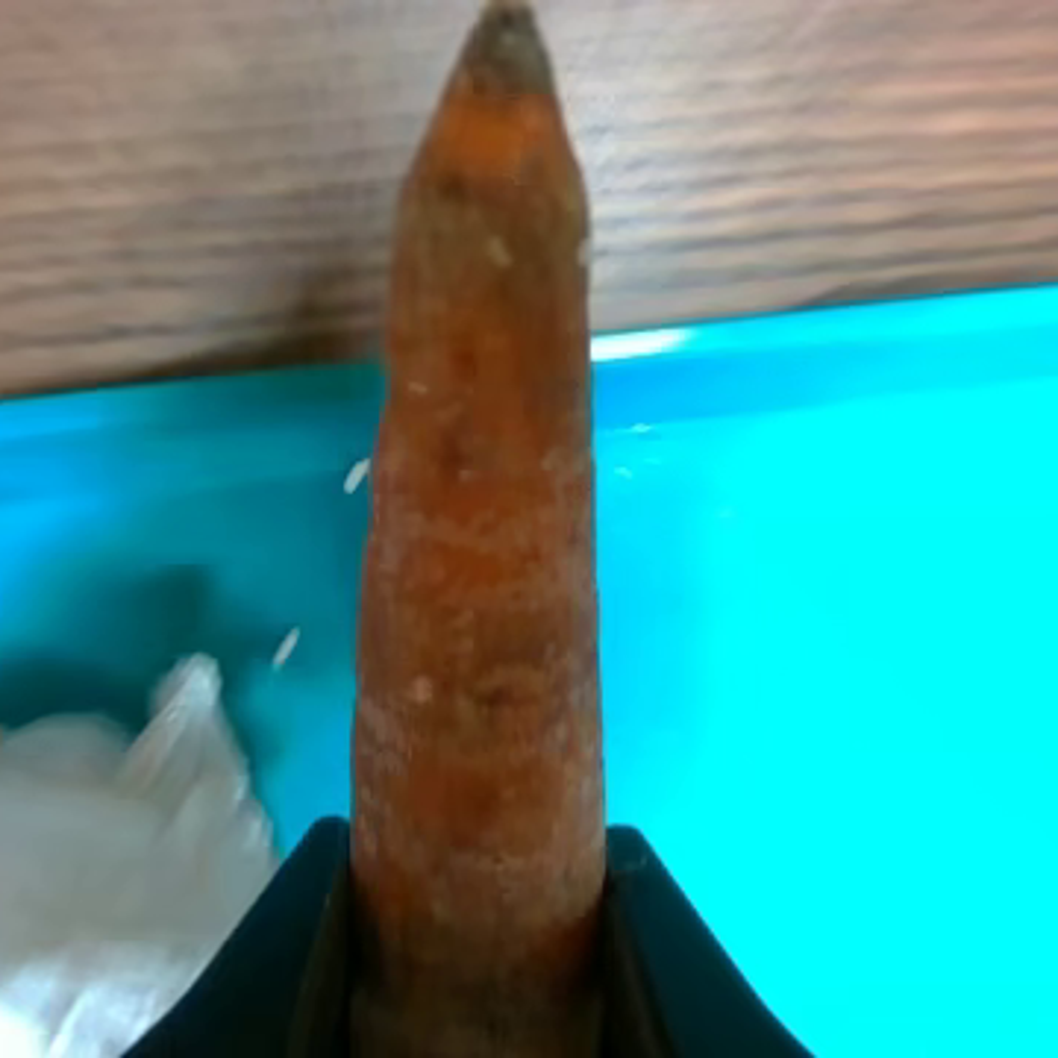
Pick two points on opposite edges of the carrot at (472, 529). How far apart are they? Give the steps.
Physical span ≈ 1.8 cm
Endpoints: (371, 529), (592, 529)
Apparent span = 592 - 371 = 221 px
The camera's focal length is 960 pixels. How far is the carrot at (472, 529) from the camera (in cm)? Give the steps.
Depth = focal length * physical span / apparent span = 960 * 1.8 / 221 = 7.8 cm
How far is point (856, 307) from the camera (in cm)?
14.0
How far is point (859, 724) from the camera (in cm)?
16.6
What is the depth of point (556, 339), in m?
0.078
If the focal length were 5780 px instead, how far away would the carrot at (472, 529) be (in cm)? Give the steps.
Depth = focal length * physical span / apparent span = 5780 * 1.8 / 221 = 47.1 cm
